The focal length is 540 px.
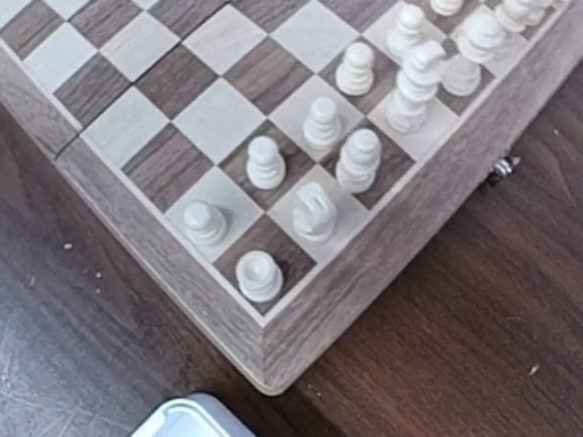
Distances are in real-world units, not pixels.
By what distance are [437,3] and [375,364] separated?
0.562 feet

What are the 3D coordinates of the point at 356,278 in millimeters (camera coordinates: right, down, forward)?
(26, 24, 215)

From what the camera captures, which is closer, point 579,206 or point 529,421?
point 529,421

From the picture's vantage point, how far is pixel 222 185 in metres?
0.23

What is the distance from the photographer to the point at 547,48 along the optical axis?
240mm

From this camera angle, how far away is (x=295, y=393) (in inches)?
9.01

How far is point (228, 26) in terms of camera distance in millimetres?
244

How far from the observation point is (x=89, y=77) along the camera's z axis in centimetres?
23.9

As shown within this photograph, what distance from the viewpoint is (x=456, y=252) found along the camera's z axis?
243 millimetres

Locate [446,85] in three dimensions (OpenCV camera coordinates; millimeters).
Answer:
(71, -60, 234)

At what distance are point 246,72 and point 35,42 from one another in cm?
11.3

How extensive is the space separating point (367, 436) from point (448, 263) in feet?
0.28

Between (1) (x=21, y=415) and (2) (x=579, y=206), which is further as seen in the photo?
(2) (x=579, y=206)

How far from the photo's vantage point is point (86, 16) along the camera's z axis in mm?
248

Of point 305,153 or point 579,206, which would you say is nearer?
point 305,153

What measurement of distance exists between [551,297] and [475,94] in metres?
0.10

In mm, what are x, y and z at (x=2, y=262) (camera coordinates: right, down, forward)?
(-145, 22, 244)

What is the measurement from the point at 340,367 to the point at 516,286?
0.300 ft

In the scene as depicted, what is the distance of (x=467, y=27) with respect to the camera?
0.24 m

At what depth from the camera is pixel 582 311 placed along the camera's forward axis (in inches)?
9.25

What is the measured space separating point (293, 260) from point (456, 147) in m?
0.09
